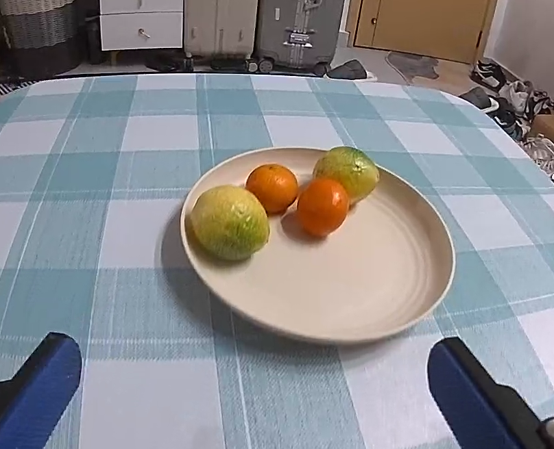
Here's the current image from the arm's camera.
> Tell me how far into the scene the cream plate at (355, 293) sits, measured from the camera. I need it in cm. No need to be exact.
35 centimeters
